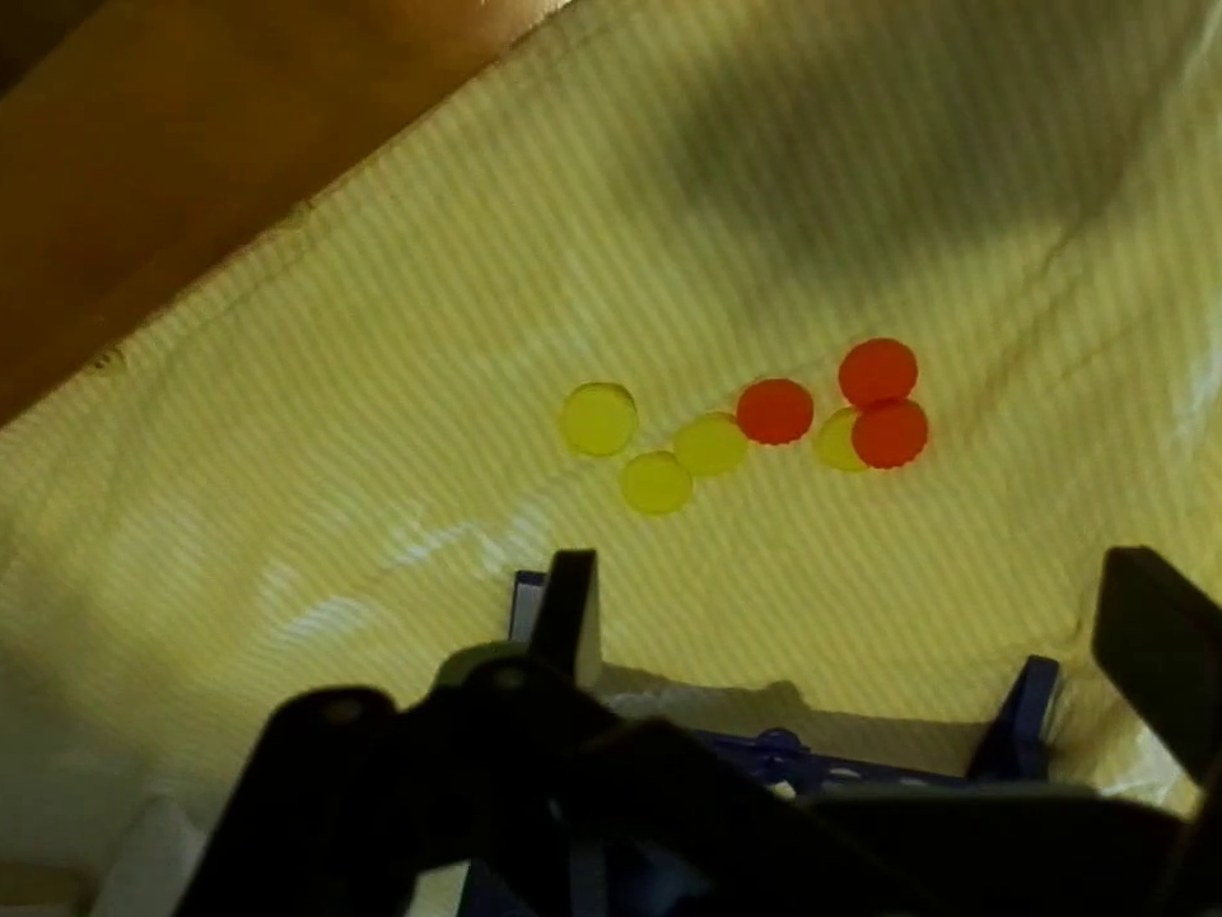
Prompt: How much jaw opening does the red disc require in centimetres? A rough figure will do. Just the number.
Response: 3

Prompt: Need depth of the yellow circle from the camera. Measure in centimetres. A rough figure will do. Just the number.
Response: 39

Prompt: From this photo, how wide is the yellow circle in centimetres? A rough figure will do. Just the number.
Response: 3

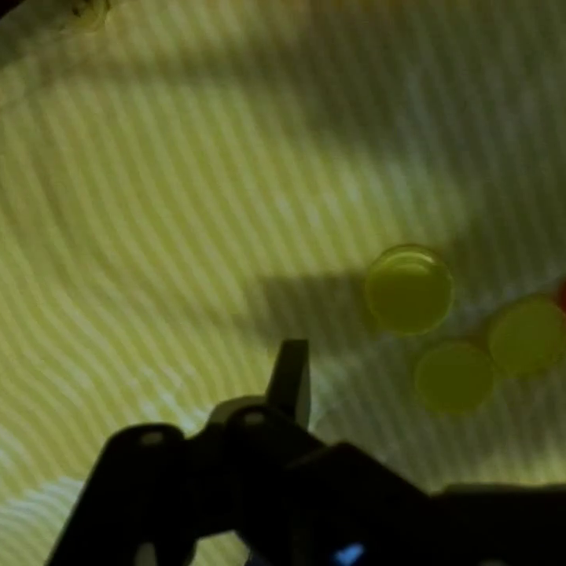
Prompt: Need depth of the yellow circle from the camera. Measure in centimetres. A rough figure will do. Just the number.
Response: 20

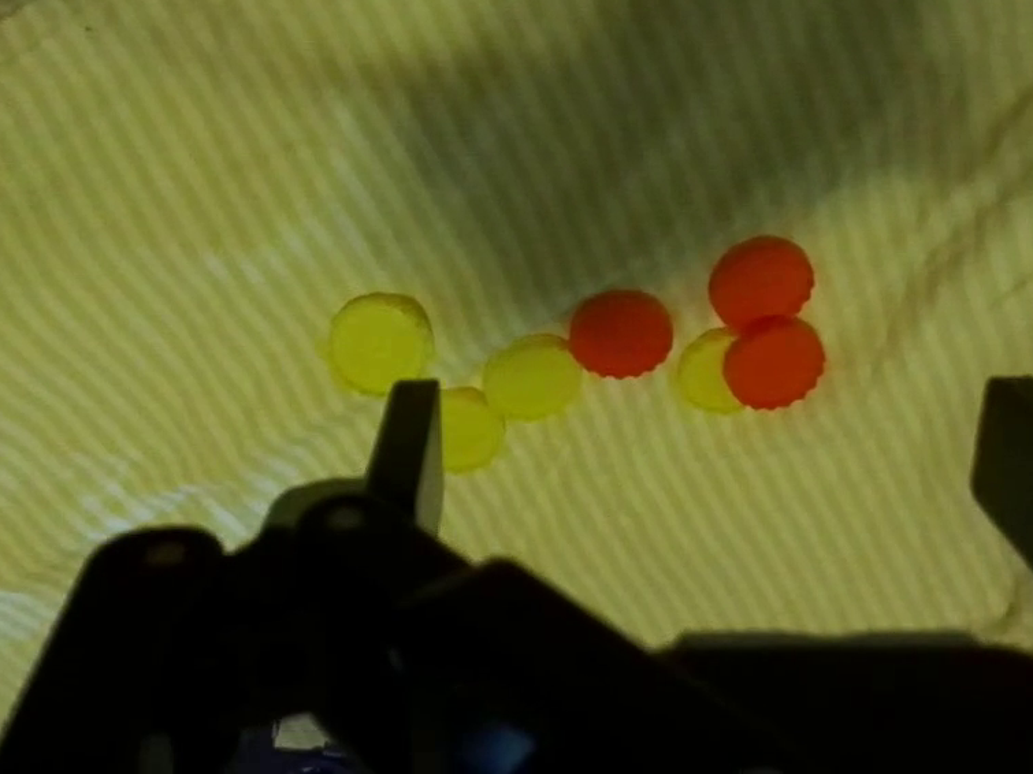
Prompt: Need depth of the red disc from the camera. Measure in centimetres. A rough figure will do. Just the number.
Response: 31

